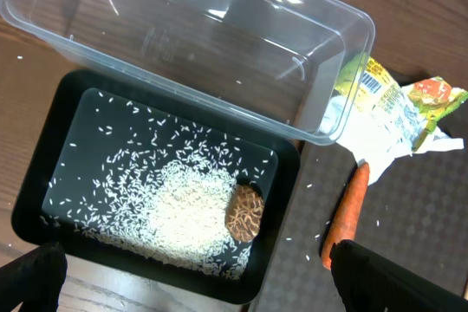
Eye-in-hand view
[request] How much distance separates the camera from the orange carrot at pixel (347, 217)?
Options: 61.8 cm | 33.3 cm
[reply] 33.3 cm
[request] Need to know: does aligning with the orange carrot at pixel (347, 217) require a leftward move of the jaws?
Options: No | Yes
[reply] No
